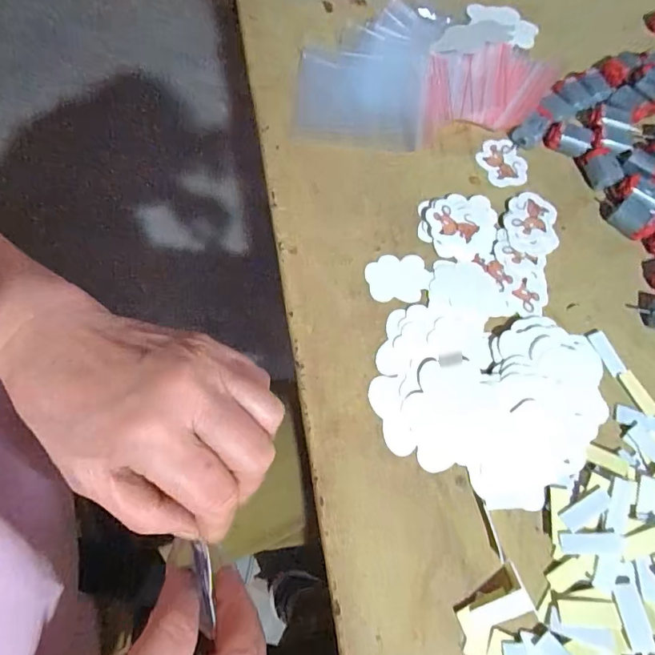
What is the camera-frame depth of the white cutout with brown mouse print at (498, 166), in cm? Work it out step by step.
Edges: (476, 163), (527, 163)
True size across the line of sight ≈ 3.8 cm
Size in pixels = 527 − 476 = 51 px
Focal length ≈ 460 px
Distance from the camera = focal length × true size ÷ size in pixels = 460 × 3.8 ÷ 51 = 34.3 cm
